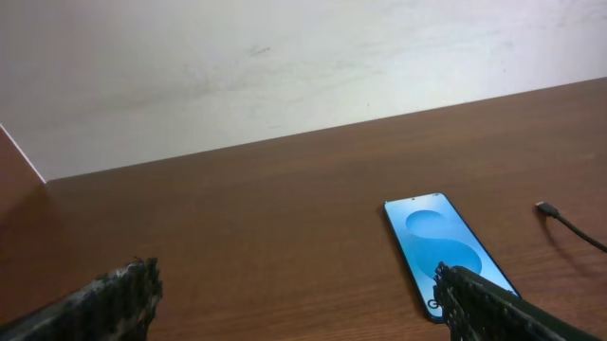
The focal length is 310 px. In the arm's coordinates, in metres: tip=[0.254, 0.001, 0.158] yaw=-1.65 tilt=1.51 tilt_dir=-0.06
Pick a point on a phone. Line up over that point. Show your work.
Phone: at (434, 236)
Spot straight below the gripper: below the picture
Gap right in the picture: about 0.105 m
Gap up in the picture: about 0.176 m
Picture right, in the arm's axes = (cos(yaw), sin(yaw)) = (cos(-1.65), sin(-1.65)) = (-0.079, -0.997)
Picture up, in the arm's axes = (-sin(yaw), cos(yaw)) = (0.997, -0.079)
Move = gap right * picture right + gap up * picture up = 0.105 * (-0.079, -0.997) + 0.176 * (0.997, -0.079) = (0.167, -0.119) m
New position = tip + move = (0.254, 0.001) + (0.167, -0.119) = (0.421, -0.118) m
Distance to move = sqrt(0.167^2 + (-0.119)^2) = 0.205 m
Lined up before moving (within 0.02 m)? 0.205 >= 0.02, so no
